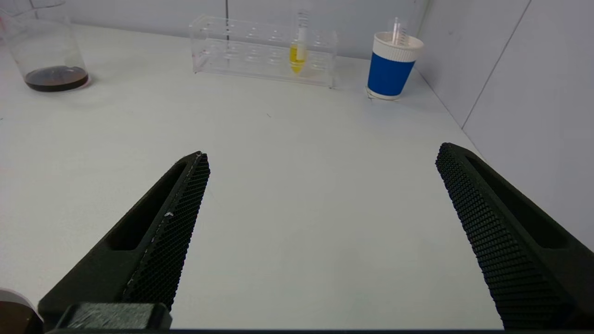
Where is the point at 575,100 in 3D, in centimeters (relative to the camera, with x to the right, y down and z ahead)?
(25.9, -6.5, 28.1)

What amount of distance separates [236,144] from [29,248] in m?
0.21

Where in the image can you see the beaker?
[49,58]

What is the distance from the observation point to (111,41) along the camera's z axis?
1.887 feet

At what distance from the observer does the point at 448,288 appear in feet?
0.80

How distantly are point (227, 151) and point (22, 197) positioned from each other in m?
0.19

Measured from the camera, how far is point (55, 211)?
25.6 cm

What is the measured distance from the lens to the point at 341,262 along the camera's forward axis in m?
0.25

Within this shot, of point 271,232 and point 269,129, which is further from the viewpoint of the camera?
point 269,129

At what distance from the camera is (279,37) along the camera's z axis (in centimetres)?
64.6

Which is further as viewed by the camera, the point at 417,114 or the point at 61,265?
the point at 417,114

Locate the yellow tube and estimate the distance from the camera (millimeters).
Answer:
[298, 51], 490 millimeters

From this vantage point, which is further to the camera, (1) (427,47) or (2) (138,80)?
(1) (427,47)

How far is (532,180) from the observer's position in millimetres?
321

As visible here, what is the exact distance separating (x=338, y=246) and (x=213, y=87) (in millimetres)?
330

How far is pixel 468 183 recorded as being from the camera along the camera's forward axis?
0.327 feet

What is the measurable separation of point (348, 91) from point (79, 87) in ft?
1.34

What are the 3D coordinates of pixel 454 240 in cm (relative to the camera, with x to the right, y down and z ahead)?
(14.6, 6.6, 28.3)

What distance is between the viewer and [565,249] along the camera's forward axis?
7.2 cm

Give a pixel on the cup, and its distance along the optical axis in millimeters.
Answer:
[392,65], 465 millimeters
